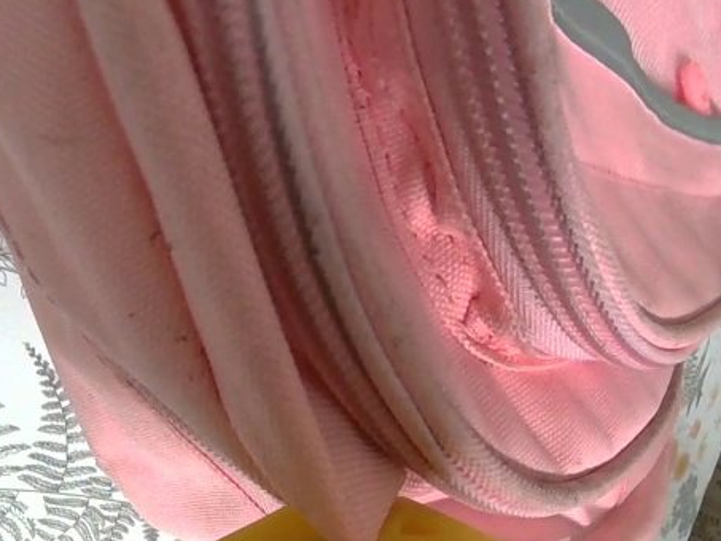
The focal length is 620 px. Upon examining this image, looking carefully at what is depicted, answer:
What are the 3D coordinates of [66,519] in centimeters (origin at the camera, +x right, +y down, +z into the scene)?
(-10.7, 9.0, 21.6)

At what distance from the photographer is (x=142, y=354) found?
0.278ft

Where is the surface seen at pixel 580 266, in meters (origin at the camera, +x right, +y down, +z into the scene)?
(0.032, -0.001, 0.093)

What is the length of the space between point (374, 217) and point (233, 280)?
19 millimetres

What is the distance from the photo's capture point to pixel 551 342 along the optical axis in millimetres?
99

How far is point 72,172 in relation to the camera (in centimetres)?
8.6

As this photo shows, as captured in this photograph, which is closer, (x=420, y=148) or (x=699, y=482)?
(x=420, y=148)

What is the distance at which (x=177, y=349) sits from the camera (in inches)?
3.30

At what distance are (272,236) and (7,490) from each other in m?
0.183

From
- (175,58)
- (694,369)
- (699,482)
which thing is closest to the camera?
(175,58)

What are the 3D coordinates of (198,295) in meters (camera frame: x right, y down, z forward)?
(-0.020, 0.003, 0.075)

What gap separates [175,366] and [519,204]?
0.174ft

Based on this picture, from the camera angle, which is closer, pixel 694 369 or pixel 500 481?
pixel 500 481

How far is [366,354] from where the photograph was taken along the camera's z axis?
78mm

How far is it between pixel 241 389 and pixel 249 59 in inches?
1.53

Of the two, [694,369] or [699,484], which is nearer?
[694,369]

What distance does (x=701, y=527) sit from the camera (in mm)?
695

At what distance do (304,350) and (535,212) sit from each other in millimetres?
38

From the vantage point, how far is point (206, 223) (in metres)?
0.073

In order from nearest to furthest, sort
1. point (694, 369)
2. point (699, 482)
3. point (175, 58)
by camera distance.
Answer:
point (175, 58), point (694, 369), point (699, 482)

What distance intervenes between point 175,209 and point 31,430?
0.557 feet

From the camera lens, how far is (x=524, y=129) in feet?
0.282

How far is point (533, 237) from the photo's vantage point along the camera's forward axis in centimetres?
9.1
